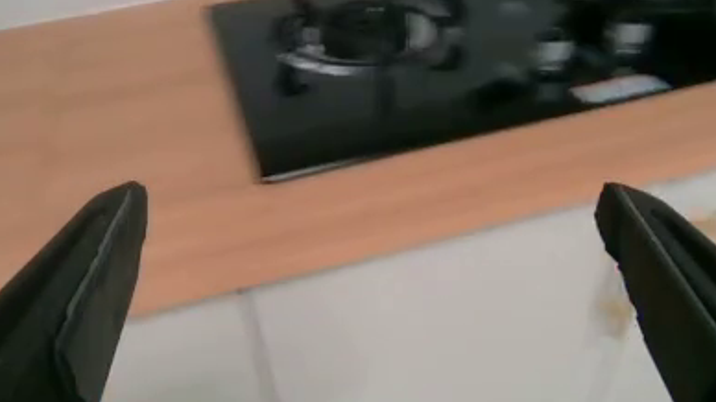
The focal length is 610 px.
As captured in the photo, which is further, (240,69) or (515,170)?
(240,69)

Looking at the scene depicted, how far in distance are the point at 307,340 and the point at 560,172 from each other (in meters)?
0.26

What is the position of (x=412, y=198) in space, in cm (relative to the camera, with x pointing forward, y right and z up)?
(49.0, 4.3, 0.2)

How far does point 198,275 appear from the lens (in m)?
0.43

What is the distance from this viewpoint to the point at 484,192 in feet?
1.63

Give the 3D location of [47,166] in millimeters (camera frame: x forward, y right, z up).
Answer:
(549, -293, 32)

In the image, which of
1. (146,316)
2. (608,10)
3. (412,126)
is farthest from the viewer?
(608,10)

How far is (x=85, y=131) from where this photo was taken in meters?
0.60

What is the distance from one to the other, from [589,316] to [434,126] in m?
0.28

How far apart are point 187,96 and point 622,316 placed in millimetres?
542

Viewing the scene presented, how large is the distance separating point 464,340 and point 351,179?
8.73 inches

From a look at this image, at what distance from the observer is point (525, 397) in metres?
0.76

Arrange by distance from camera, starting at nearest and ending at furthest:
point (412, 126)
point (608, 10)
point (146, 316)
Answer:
point (146, 316), point (412, 126), point (608, 10)

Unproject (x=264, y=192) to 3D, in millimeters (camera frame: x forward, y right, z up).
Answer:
(501, -79, 7)

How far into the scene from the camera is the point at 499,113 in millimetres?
579

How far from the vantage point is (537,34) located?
0.70 metres

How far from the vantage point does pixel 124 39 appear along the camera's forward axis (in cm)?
77.6

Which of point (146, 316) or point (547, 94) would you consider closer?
point (146, 316)

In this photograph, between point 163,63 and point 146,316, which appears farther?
point 163,63

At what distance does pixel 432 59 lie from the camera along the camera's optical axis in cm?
66.4

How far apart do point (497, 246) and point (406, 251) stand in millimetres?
87

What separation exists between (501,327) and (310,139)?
0.899ft

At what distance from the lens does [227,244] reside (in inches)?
17.82
